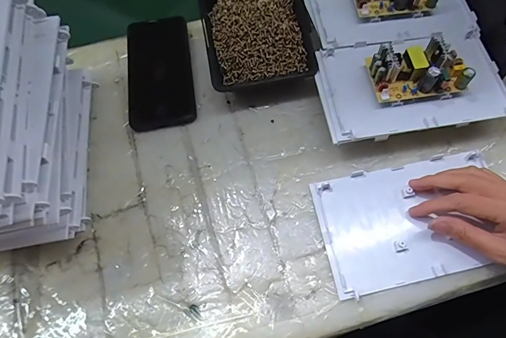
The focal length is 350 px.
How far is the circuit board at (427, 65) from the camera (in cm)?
36.6
